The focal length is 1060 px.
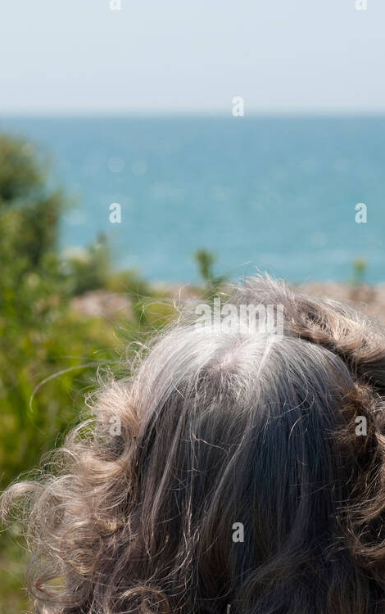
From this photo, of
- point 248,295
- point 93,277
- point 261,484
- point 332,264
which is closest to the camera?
point 261,484

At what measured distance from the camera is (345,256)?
35652 millimetres

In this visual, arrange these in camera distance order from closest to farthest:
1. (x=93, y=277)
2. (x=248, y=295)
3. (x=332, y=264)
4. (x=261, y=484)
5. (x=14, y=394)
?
(x=261, y=484), (x=248, y=295), (x=14, y=394), (x=93, y=277), (x=332, y=264)

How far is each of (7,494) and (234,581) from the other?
492 mm

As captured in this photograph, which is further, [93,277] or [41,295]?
[93,277]

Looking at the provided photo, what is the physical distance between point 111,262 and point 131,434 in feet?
31.4

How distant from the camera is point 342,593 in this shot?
4.31 feet

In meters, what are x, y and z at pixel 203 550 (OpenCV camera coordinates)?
(0.01, 0.31, 1.33)

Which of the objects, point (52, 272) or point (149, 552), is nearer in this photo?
point (149, 552)

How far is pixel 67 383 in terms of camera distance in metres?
2.92

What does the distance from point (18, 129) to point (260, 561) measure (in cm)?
1186

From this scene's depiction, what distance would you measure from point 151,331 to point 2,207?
878cm

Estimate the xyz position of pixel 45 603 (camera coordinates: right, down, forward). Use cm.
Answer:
(-20, 41, 146)

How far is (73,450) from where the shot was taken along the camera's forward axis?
157cm

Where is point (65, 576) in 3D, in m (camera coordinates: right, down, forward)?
(-0.18, 0.37, 1.47)

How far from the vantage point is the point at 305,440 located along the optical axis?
1312 millimetres

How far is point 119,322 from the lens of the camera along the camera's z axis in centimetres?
481

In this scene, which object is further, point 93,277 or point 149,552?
point 93,277

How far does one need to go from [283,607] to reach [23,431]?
363 cm

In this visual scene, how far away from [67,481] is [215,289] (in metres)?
1.28

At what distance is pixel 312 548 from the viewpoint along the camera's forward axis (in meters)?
1.31

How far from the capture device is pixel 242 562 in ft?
4.36

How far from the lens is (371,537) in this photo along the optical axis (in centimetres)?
133
